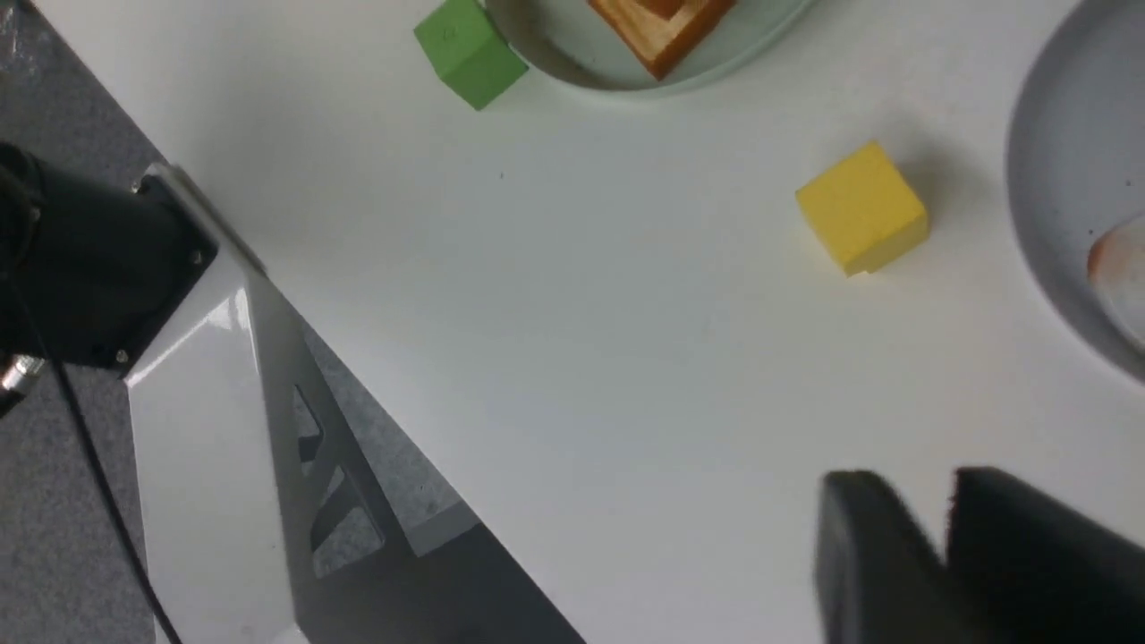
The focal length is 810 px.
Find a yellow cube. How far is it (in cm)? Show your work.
Location: (864, 211)
Endpoints: (834, 167), (896, 258)
Span in pixels = √((896 - 834)² + (258 - 167)²) = 110 px
Physical span ≈ 4.3 cm
Distance = focal length · physical span / span in pixels = 810 · 4.3 / 110 = 31.7 cm
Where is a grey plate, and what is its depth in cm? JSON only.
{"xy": [1075, 164], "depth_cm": 30.3}
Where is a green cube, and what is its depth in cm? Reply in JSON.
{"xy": [479, 65], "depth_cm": 39.2}
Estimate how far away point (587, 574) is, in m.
0.351
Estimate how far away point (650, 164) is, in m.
0.375
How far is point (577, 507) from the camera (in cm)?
35.9
